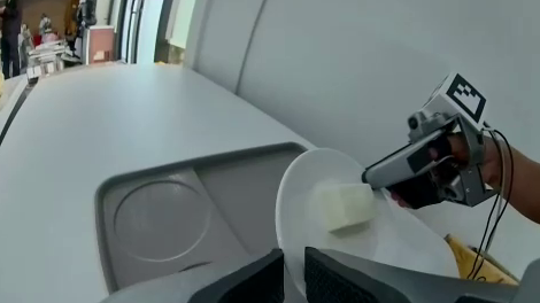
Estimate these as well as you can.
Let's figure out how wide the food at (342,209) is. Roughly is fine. 0.04 meters
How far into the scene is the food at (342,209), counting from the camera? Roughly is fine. 0.13 meters
